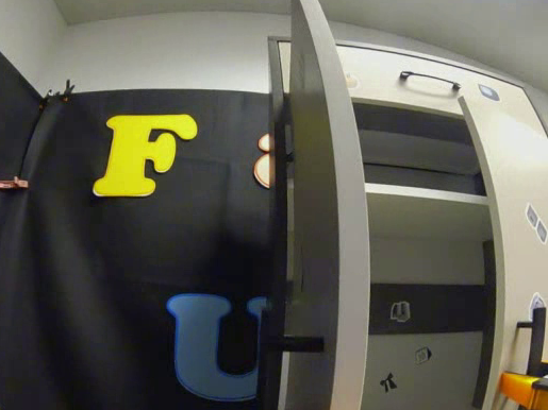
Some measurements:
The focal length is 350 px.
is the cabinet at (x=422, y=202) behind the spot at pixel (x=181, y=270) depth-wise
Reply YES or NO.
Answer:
NO
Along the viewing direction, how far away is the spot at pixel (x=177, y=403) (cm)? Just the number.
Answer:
76.5
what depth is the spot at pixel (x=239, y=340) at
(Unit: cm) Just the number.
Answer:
88.0
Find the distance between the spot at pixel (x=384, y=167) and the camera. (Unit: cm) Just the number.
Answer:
81.7
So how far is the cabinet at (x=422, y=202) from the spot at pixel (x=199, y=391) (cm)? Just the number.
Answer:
79.0
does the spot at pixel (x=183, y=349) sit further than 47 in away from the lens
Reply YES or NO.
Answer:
NO
